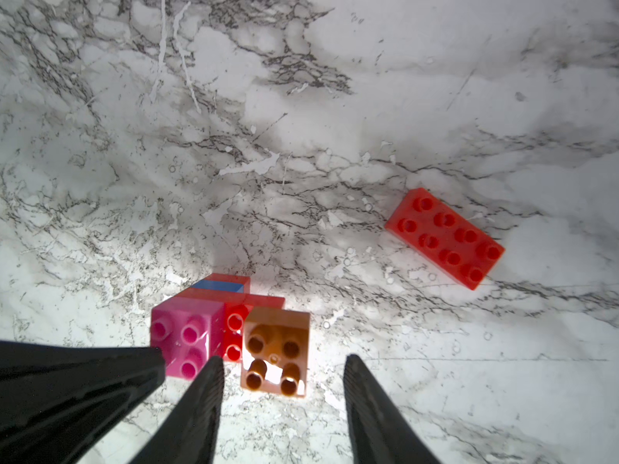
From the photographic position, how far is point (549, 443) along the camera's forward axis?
0.668 feet

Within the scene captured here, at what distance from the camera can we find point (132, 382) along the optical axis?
106 millimetres

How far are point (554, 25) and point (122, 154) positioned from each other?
0.325 metres

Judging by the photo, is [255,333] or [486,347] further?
[486,347]

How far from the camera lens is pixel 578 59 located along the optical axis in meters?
0.190

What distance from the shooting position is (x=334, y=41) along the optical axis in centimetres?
19.1

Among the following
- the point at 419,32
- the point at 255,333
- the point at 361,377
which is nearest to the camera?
the point at 361,377

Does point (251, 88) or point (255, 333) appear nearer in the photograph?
point (255, 333)

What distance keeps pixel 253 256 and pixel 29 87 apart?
23.4 centimetres

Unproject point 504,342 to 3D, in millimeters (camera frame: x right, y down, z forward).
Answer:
(136, 73, 200)

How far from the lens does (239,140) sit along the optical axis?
0.639ft

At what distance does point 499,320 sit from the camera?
20.0cm

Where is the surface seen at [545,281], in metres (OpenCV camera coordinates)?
(0.162, 0.032, 0.198)

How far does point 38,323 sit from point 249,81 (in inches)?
10.28

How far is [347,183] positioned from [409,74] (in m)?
0.084

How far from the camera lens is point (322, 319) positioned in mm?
201

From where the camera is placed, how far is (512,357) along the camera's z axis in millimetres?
201

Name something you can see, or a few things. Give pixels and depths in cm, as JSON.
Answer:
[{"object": "loose red brick", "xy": [445, 237], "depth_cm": 17.6}, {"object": "orange brick", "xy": [276, 353], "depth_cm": 12.2}]
